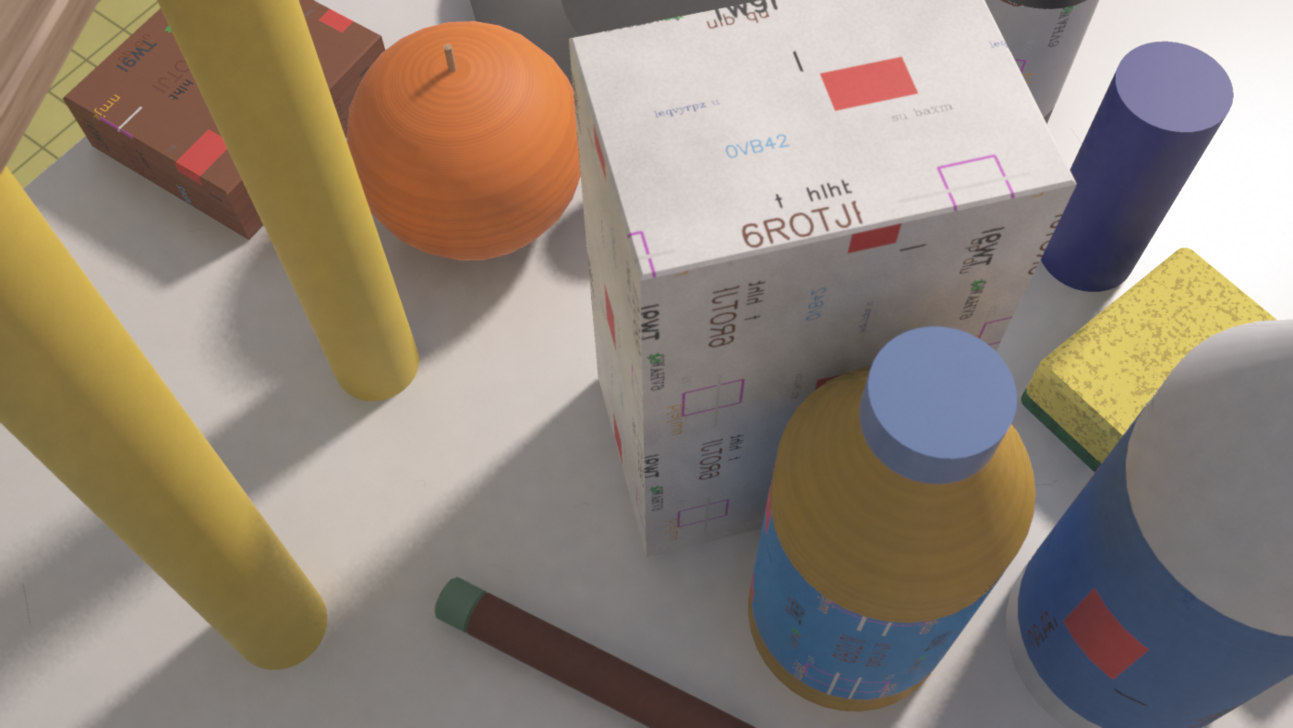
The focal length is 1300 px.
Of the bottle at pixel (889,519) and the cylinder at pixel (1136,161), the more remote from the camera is the cylinder.
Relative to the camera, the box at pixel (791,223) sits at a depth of 264 mm.
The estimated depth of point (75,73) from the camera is 1496 mm.
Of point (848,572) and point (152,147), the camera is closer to point (848,572).
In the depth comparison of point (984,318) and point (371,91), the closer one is point (984,318).
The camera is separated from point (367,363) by 407 mm.
